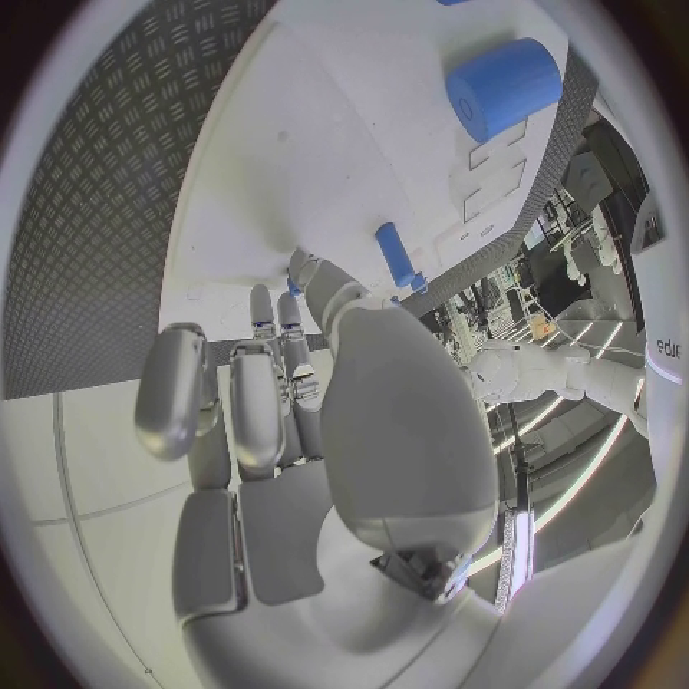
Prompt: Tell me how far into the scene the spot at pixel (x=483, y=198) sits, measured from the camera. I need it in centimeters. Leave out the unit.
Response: 12.3

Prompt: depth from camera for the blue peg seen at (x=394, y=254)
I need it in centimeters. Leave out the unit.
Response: 12.8

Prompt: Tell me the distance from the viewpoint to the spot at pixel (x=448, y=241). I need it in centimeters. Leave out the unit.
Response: 20.7

